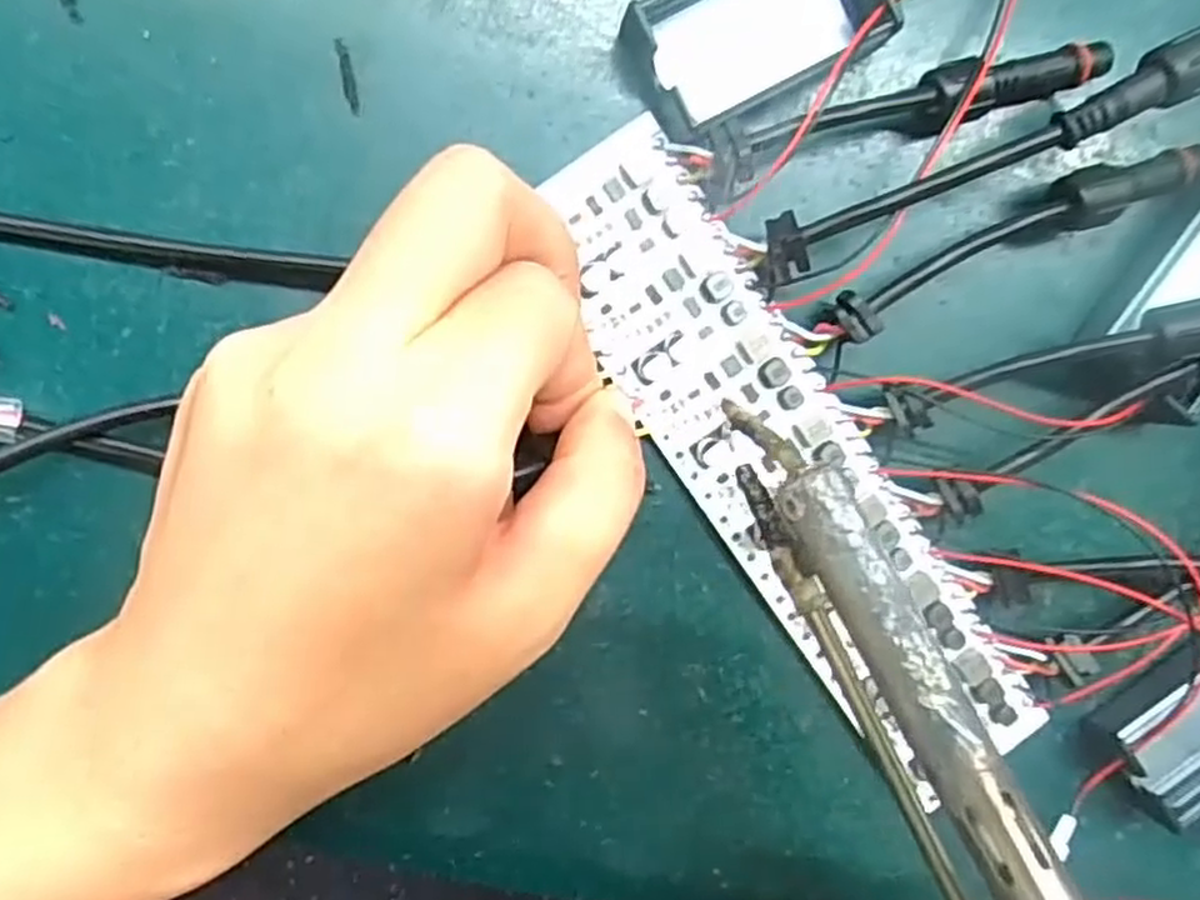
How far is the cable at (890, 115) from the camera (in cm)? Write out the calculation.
Edge pixels: (706, 177), (1111, 46)
True span ≈ 9.5 cm
Span in pixels = √((1111 - 706)² + (177 - 46)²) = 426 px
Focal length ≈ 890 px
Distance from the camera = focal length × true span / span in pixels = 890 × 9.5 / 426 = 19.8 cm
